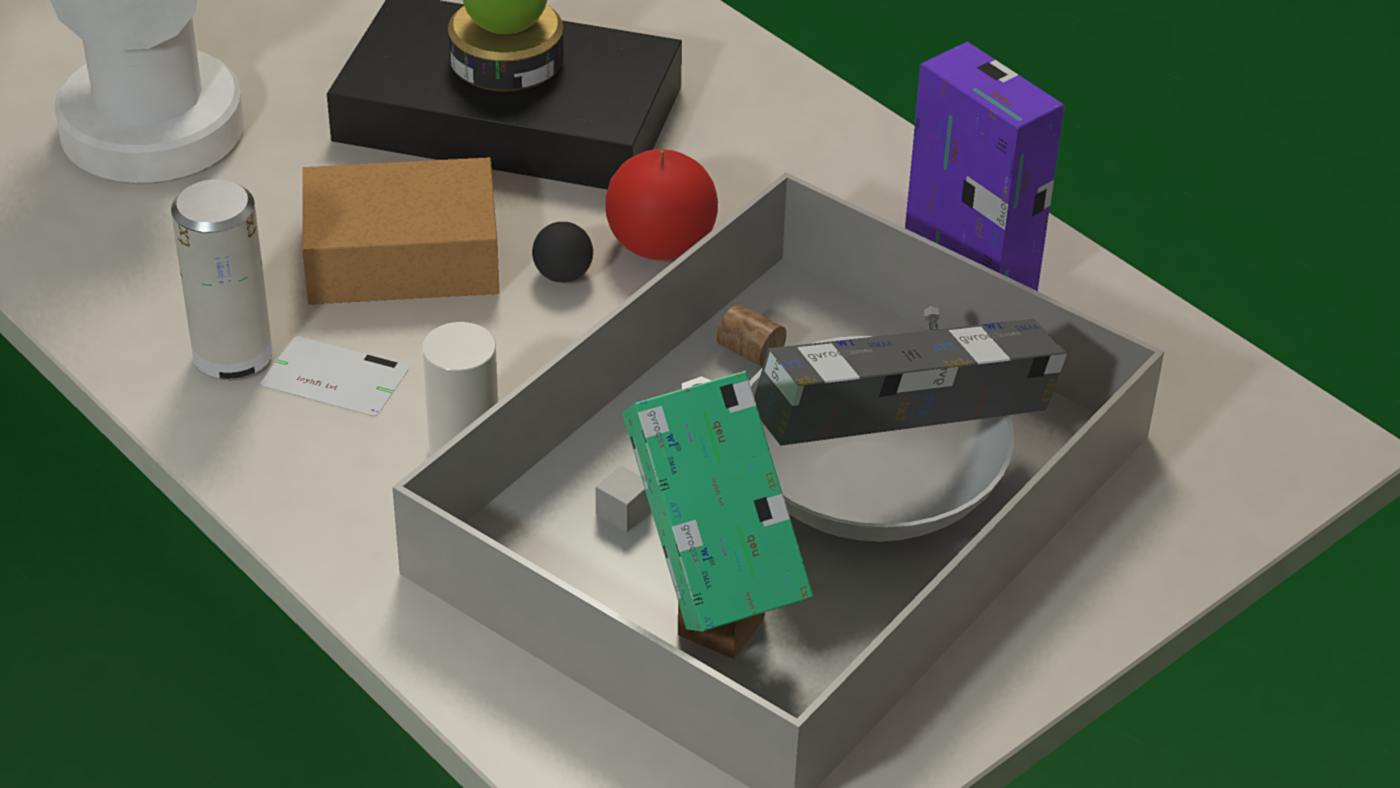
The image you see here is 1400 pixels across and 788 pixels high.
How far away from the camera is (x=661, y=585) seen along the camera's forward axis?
5.141ft

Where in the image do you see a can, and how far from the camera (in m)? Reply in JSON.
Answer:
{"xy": [222, 279], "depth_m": 1.639}

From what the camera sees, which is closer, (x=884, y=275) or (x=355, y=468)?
(x=355, y=468)

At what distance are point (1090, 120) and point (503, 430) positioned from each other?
1.91m

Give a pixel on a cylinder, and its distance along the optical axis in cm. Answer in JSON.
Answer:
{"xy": [457, 379], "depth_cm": 158.6}

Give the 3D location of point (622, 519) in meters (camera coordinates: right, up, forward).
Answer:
(-0.049, -0.079, 1.595)

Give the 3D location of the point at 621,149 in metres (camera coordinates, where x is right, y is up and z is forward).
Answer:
(-0.057, 0.176, 1.836)

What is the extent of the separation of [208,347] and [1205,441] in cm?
66.0

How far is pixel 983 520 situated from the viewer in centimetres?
161.5

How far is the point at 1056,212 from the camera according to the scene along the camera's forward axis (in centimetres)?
320.1

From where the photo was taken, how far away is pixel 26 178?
6.104 ft

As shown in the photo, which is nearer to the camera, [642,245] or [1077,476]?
[1077,476]

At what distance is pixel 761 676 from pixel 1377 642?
134.1cm

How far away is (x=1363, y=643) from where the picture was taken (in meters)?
2.67

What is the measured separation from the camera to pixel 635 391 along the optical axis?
1698 millimetres

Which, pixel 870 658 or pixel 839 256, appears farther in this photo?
pixel 839 256

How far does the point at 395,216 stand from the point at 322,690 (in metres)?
0.95

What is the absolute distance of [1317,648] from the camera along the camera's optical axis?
2.66 metres

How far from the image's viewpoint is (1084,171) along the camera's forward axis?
3266mm
